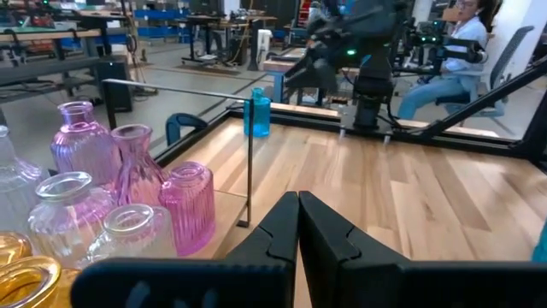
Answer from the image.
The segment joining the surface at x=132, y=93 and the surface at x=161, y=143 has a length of 142.1 cm.
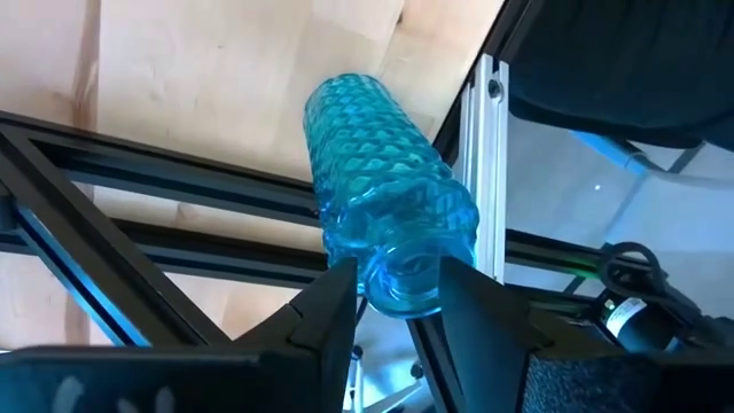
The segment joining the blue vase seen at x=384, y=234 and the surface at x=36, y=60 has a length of 18.9 cm.
